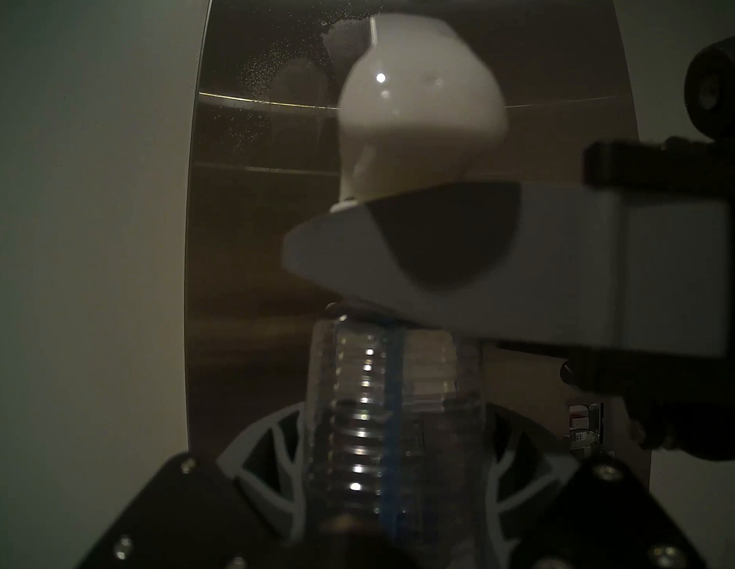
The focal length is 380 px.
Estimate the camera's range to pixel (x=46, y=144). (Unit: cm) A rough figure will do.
Seen from the camera, pixel (x=46, y=144) lies at a depth of 21 centimeters.
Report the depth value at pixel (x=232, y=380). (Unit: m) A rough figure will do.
The depth of pixel (x=232, y=380) is 0.21 meters.
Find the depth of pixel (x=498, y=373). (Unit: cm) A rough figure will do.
Measured from the camera, pixel (x=498, y=373) is 22 centimeters away.
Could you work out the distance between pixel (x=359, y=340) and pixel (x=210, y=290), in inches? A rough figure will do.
Measured in 3D, the distance from pixel (x=359, y=340) to pixel (x=210, y=290) is 6 inches.
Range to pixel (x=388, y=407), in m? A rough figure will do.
From the viewpoint of this photo, pixel (x=388, y=407) is 0.09 meters away.
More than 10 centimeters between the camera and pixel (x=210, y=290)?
yep
